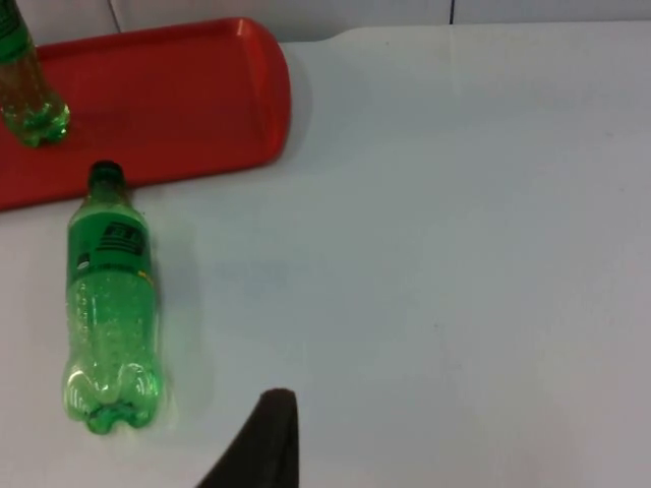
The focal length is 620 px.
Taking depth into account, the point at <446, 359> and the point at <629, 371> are 12.4 cm apart.
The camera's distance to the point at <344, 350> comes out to 45.4 cm.
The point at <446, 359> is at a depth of 44.5 cm.
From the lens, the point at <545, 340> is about 45.1 cm away.
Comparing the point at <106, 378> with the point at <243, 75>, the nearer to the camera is the point at <106, 378>.
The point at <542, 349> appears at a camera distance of 44.6 cm.
